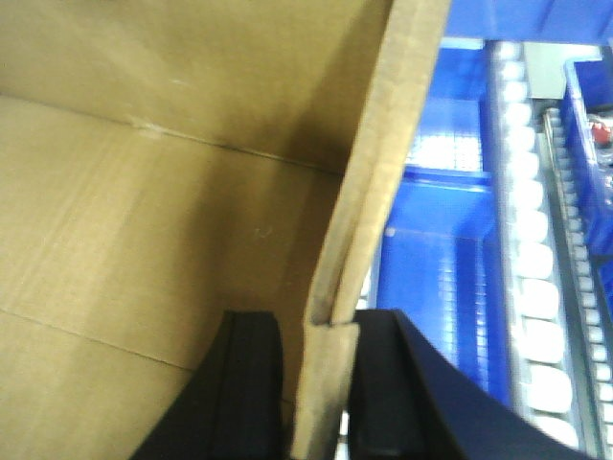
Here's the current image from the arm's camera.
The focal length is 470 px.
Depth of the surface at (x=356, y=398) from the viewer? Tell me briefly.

Close to 91 millimetres.

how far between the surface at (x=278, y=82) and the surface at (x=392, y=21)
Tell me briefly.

Roughly 160 millimetres in a straight line.

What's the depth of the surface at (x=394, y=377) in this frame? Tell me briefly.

I'd estimate 90 millimetres.

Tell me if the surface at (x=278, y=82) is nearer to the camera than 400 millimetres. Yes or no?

yes

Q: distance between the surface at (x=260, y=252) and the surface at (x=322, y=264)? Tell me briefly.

Close to 210 millimetres.

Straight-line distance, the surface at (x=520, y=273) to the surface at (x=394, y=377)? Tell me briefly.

Approximately 325 millimetres.

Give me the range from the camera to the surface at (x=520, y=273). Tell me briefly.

377 millimetres or so.

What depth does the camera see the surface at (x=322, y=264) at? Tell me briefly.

I'd say 98 millimetres.

